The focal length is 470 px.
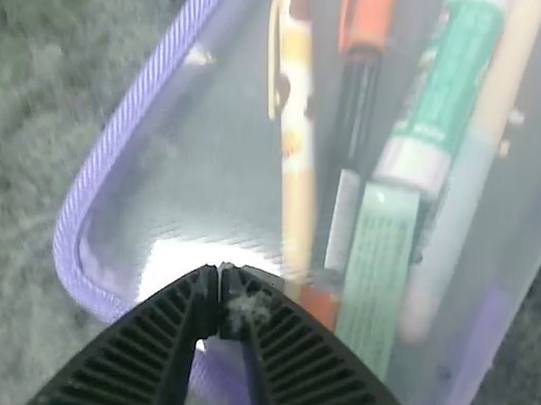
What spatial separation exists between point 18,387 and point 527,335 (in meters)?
0.15

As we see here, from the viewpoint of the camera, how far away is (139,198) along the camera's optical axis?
0.492 feet

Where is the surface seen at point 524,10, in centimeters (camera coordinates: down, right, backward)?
(-6.5, 8.6, -16.1)

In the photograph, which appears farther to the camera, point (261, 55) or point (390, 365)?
point (261, 55)

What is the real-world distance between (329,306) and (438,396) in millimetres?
41

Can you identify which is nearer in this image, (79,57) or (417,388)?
(417,388)

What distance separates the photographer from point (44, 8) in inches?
6.51

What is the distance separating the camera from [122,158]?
15.3 centimetres

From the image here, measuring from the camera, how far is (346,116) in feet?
0.51

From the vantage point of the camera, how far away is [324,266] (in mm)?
139

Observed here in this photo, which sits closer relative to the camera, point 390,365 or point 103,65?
point 390,365

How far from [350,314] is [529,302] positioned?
55 millimetres

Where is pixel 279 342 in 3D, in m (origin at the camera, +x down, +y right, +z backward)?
(0.030, 0.002, -0.100)

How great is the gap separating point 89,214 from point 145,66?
0.05 metres

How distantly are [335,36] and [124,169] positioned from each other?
85 mm

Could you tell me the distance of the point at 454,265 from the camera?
0.14m

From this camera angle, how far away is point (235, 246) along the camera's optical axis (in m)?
0.15

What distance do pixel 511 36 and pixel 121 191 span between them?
0.14 metres

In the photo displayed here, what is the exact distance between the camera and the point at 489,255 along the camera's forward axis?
0.477 feet

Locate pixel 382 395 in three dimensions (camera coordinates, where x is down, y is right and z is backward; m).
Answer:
(0.035, 0.020, -0.084)

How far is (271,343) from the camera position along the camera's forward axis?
0.10 m
